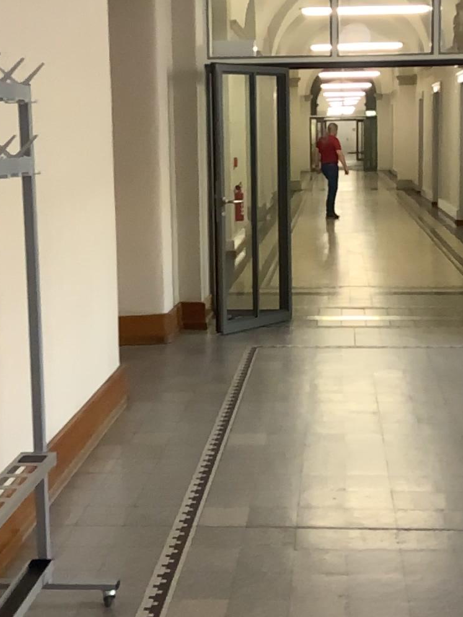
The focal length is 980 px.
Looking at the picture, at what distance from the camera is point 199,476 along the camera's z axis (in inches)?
180

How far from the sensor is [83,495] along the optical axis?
437cm

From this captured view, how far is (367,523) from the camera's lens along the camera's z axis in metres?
4.00

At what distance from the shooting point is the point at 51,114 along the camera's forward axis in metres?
4.45

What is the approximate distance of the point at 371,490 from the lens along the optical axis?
434 cm

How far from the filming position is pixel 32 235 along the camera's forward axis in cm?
384

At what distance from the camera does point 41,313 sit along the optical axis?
14.3ft
